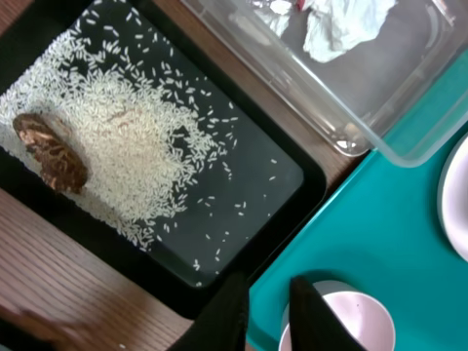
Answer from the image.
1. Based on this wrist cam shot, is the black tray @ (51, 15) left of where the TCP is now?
yes
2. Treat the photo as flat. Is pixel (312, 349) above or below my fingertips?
Pixel (312, 349) appears below the fingertips in the photo.
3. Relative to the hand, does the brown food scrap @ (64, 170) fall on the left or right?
That's left.
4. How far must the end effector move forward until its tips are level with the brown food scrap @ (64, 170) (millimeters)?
166 mm.
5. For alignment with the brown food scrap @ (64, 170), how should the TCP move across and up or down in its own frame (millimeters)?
You'd move 171 mm to the left and 38 mm down.
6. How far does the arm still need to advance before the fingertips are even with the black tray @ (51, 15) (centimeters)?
It's 22 cm.
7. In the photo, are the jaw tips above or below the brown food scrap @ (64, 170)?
In the photo, the jaw tips are below the brown food scrap @ (64, 170).
